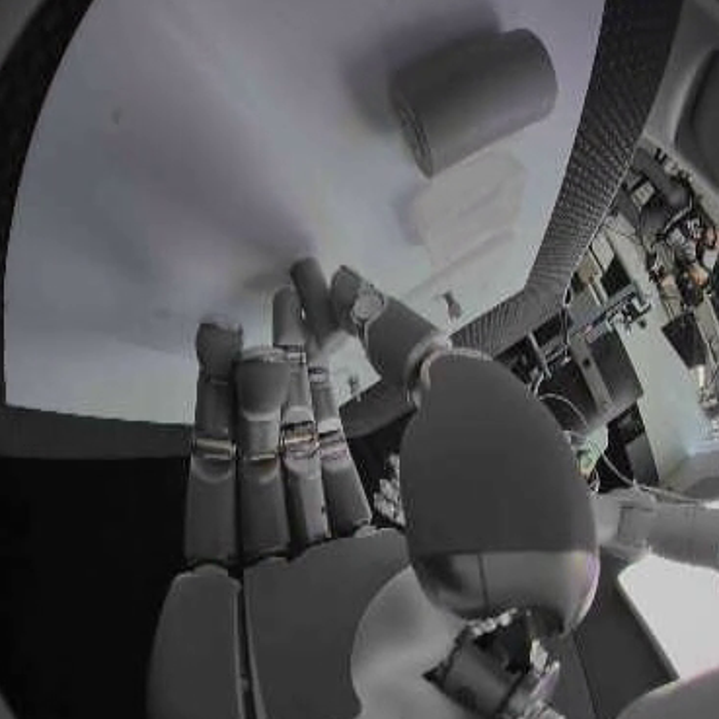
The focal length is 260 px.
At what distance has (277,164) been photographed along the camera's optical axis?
0.288 ft

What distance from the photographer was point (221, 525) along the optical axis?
2.98 inches

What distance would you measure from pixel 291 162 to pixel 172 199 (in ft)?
0.150

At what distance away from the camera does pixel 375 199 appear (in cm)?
12.8

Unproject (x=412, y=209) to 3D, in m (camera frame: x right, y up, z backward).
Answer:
(0.030, 0.071, -0.143)

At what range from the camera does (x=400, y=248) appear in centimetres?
16.7

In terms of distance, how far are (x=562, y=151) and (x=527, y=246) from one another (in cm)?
10.6

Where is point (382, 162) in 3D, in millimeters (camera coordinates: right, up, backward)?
(10, 75, -112)

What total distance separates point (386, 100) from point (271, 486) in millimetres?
127

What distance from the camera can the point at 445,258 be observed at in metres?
0.192

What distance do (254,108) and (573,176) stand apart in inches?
9.61

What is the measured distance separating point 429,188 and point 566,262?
330mm

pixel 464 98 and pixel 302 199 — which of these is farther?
pixel 302 199

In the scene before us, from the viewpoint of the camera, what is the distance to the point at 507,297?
1.072 ft

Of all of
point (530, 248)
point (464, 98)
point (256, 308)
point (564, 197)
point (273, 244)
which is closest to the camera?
point (464, 98)

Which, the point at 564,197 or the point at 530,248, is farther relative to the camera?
the point at 530,248

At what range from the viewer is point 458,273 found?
0.208m

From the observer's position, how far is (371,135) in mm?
98

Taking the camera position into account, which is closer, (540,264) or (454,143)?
(454,143)

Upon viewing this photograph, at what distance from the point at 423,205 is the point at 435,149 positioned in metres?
0.065

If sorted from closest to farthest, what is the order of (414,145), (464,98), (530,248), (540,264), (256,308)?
(464,98) < (414,145) < (256,308) < (530,248) < (540,264)

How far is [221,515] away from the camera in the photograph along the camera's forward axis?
0.077m

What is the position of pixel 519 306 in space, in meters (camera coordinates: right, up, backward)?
(0.271, 0.075, -0.393)
